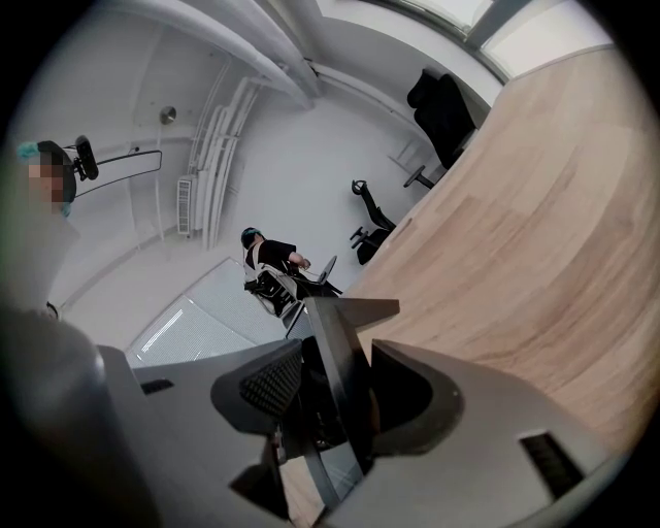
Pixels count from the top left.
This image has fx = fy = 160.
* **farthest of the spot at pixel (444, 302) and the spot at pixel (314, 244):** the spot at pixel (314, 244)
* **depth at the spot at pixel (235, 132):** 151.0 cm
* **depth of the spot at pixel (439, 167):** 131.3 cm
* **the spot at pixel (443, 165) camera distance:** 96.7 cm
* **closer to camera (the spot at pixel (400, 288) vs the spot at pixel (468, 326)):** the spot at pixel (468, 326)
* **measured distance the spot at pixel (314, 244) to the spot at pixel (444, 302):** 226.5 cm
